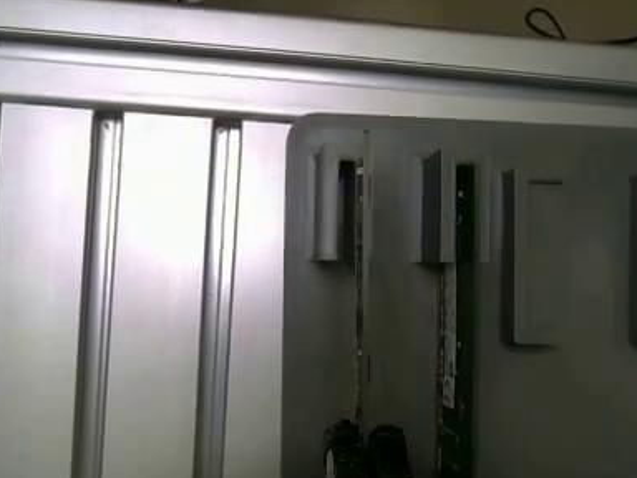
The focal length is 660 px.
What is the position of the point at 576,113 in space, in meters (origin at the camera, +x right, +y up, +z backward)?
(0.092, 0.044, -0.234)

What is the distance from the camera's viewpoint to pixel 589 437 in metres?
0.217

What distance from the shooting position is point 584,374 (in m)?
0.218

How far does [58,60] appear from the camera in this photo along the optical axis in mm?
217

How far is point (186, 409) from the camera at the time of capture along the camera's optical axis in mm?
213

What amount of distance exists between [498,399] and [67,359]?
0.141 m

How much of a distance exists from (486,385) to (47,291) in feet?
0.481

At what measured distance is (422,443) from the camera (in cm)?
20.9

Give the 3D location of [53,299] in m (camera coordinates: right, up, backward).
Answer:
(-0.086, -0.020, -0.210)

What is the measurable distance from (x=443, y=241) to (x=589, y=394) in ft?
0.253

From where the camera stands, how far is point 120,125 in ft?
0.717

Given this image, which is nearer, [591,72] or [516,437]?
[516,437]

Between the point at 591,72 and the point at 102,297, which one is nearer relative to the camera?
the point at 102,297

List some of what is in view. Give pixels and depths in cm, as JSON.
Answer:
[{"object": "slatted worktop", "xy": [29, 316], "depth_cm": 20.9}, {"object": "grey holder", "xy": [576, 415], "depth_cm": 21.7}, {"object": "ram", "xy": [360, 332], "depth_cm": 21.0}]

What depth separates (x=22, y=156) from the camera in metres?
0.211

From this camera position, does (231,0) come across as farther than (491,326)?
Yes

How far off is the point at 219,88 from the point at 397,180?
67 millimetres

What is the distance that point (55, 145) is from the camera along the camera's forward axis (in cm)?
21.3
